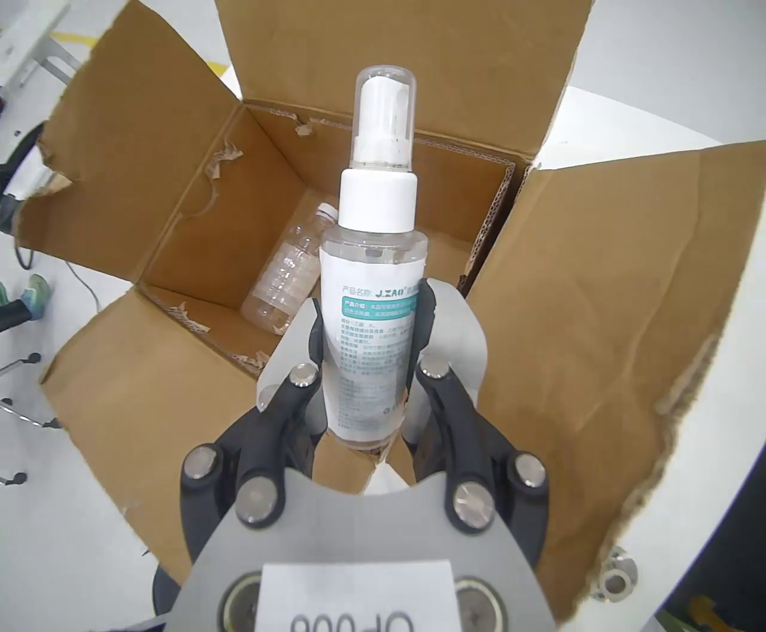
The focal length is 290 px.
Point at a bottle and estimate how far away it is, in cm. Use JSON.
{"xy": [373, 255], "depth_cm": 9.2}
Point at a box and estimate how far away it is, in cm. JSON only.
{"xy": [599, 279], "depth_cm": 14.6}
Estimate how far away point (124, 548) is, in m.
1.070
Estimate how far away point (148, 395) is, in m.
0.231
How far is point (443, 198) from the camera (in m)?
0.287
